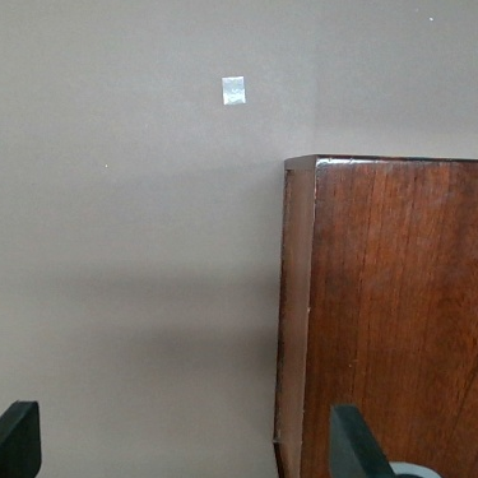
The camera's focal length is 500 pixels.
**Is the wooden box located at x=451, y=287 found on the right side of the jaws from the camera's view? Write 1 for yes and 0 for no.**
1

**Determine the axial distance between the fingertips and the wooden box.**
7.8 inches

